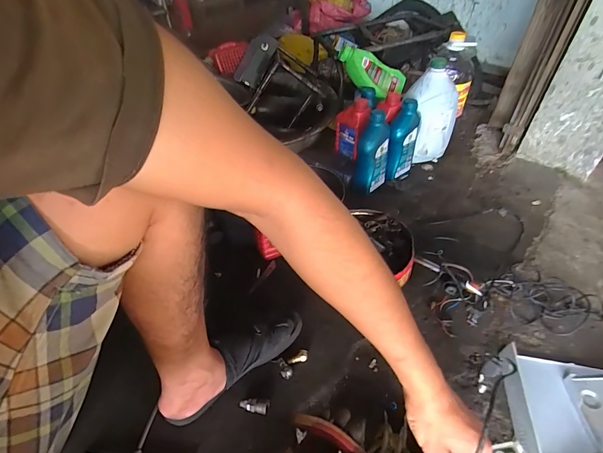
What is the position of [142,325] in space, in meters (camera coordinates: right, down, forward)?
(-0.184, 0.114, 0.404)

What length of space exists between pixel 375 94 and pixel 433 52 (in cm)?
56.4

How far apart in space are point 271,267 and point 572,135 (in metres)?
0.97

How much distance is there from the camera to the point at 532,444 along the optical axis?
0.52m

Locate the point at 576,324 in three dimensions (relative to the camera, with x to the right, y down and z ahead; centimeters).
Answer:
(57.1, 20.1, 68.7)

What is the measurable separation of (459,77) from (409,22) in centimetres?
48.9

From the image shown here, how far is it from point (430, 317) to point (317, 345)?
0.806 ft

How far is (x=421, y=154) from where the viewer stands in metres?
1.12

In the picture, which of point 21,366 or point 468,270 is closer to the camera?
point 21,366

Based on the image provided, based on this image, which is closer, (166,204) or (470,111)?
(166,204)

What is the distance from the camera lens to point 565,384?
60.6 cm

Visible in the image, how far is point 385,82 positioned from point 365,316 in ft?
3.00

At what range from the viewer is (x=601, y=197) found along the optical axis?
98.7 cm

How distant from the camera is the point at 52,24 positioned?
0.535ft

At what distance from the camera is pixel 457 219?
919 millimetres

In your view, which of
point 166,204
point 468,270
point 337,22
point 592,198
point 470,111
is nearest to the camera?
point 166,204

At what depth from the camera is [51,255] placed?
255 mm

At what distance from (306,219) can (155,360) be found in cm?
33.7

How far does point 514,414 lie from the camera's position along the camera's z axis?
1.834 feet

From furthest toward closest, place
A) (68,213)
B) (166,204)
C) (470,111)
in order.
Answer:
(470,111), (166,204), (68,213)

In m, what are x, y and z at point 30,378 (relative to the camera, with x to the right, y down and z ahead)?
(-0.211, 0.118, 0.275)

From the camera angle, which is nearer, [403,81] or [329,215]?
[329,215]

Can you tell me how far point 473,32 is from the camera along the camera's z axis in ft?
5.09
